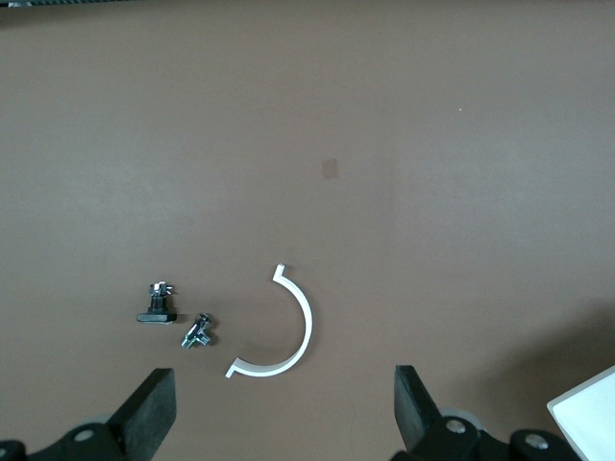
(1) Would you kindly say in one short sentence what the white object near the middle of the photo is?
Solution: It is a thin, curved piece shaped like an open arc.
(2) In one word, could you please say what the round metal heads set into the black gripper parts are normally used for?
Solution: Fastening
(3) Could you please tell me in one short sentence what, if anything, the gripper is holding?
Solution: The gripper isn't holding anything.
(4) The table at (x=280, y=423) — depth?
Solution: 59.1 cm
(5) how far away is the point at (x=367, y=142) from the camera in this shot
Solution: 56.9 cm
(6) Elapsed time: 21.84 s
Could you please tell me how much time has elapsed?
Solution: 21.84 seconds
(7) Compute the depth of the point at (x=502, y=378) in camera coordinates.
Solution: 55.9 cm
